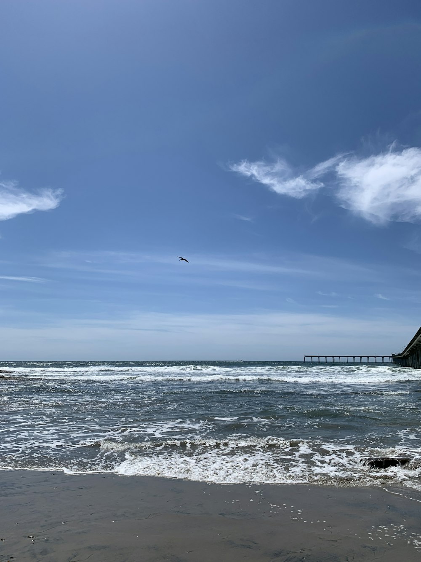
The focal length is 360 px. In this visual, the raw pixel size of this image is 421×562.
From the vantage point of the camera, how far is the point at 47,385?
1137 inches

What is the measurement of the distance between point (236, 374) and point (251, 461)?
38575 mm

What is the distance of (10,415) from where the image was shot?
13.6 m

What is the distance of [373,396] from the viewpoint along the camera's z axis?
762 inches

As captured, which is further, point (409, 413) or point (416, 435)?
point (409, 413)

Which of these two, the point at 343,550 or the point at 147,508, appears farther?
the point at 147,508

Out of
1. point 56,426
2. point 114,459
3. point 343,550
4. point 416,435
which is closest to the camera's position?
point 343,550

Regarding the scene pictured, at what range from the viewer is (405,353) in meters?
64.1

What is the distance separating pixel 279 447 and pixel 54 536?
17.8ft

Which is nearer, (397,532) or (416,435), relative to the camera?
(397,532)

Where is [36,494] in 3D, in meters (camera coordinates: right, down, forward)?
(-2.65, 3.25, 5.47)

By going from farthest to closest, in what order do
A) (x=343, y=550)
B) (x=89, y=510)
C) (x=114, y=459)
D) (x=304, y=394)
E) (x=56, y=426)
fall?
(x=304, y=394) → (x=56, y=426) → (x=114, y=459) → (x=89, y=510) → (x=343, y=550)

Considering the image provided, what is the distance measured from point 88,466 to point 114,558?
3746 mm

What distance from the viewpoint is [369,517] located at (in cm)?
457

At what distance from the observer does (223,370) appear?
5481 centimetres

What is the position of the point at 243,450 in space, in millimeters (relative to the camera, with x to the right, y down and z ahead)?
(751, 3797, 8062)

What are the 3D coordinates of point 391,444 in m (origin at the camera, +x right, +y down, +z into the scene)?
(4.23, 3.80, 8.39)

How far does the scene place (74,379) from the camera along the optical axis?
37.5 meters

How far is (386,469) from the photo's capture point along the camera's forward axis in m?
6.52

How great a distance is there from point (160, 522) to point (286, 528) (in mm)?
1562

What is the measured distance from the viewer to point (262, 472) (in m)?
6.51

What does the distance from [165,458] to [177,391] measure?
51.2 feet

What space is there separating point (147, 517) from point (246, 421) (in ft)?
24.3
